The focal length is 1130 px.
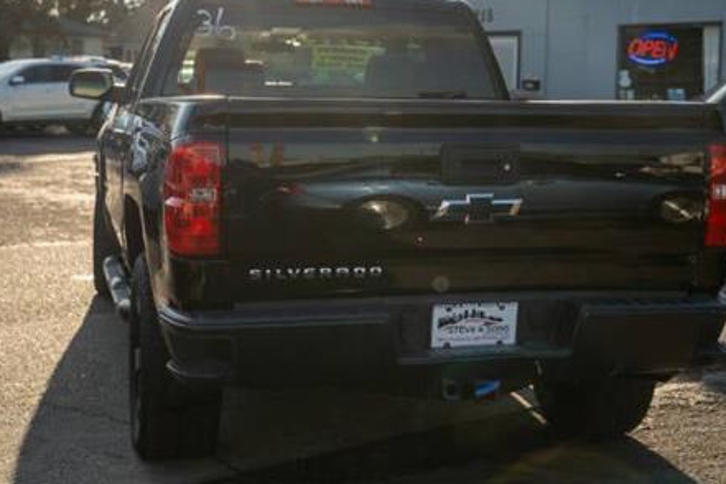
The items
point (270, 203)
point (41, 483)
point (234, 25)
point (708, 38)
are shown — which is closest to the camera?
point (270, 203)

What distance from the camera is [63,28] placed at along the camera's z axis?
7281 cm

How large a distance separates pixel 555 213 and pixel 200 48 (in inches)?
95.4

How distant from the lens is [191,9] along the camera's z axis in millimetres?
5745

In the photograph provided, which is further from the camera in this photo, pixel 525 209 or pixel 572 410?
pixel 572 410

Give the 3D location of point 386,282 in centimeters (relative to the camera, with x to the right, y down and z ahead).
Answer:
(8, 14, 383)

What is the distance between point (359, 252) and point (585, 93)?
15.6m

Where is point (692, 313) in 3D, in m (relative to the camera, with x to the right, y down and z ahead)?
(1.18, 0.26, 4.02)

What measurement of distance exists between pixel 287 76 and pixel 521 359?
7.61ft

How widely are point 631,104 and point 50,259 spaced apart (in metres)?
6.47

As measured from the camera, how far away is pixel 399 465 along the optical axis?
4.61 metres

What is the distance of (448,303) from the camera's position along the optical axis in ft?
12.7

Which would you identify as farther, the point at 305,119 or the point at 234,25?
the point at 234,25

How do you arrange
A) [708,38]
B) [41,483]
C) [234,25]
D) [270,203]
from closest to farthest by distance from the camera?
[270,203]
[41,483]
[234,25]
[708,38]

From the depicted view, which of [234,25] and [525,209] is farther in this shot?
[234,25]

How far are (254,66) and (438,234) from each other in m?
2.02

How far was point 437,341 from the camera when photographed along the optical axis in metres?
3.88

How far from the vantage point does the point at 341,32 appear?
18.8 ft

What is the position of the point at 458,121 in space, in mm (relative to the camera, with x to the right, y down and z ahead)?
(325, -411, 3809)

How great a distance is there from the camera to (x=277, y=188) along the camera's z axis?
3660mm

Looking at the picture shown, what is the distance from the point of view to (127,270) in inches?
228

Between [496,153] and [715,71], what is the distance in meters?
14.5

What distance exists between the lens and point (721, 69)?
17.2 metres
